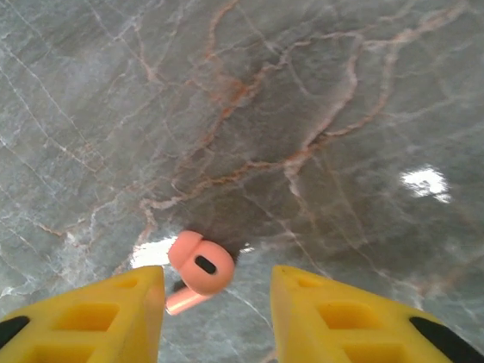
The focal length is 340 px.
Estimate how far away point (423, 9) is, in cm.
7.9
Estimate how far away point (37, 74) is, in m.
0.107
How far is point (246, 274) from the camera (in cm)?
10.7
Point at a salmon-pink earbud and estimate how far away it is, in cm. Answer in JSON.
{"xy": [204, 264], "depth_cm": 10.0}
